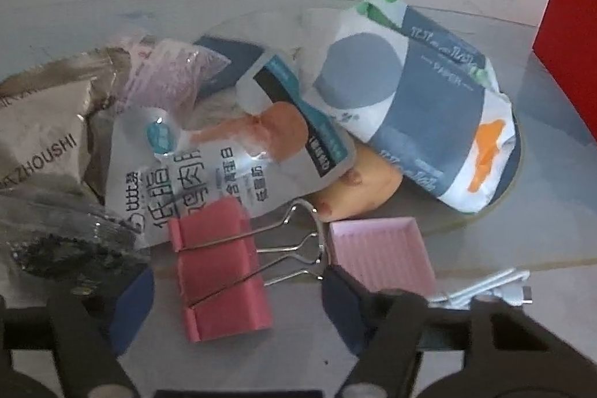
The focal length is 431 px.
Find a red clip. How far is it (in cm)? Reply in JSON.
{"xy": [220, 268], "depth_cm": 15.4}
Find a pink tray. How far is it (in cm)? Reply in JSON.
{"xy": [382, 253], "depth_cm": 17.9}
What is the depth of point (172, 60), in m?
0.227
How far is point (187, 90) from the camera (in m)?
0.231
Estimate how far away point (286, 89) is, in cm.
19.2
